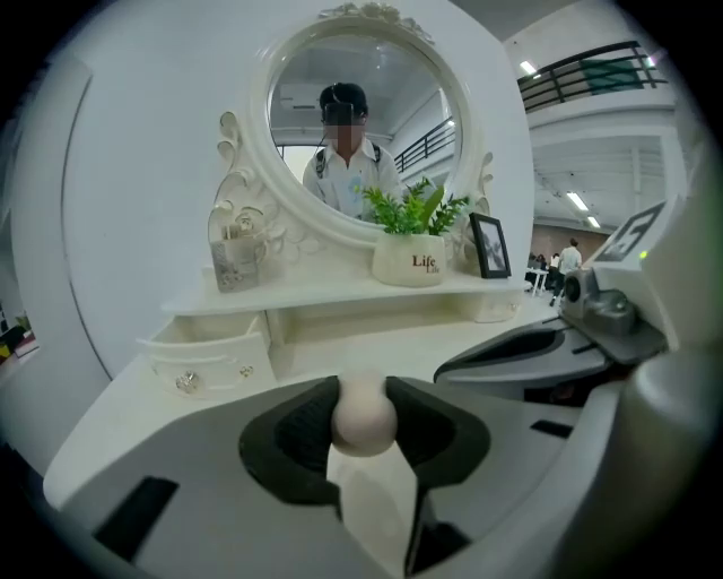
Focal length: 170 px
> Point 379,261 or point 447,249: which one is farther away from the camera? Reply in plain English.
Point 447,249 lies farther out.
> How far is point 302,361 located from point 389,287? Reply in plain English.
Looks like 6.6 in.
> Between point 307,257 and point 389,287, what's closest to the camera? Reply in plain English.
Point 389,287 sits closer.
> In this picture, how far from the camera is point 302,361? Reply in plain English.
Point 302,361 sits about 9.0 in away.
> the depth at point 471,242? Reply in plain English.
Roughly 14.8 in from the viewpoint.
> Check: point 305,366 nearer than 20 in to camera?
yes
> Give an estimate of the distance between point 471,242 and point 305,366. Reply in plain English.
Roughly 17.7 in in a straight line.
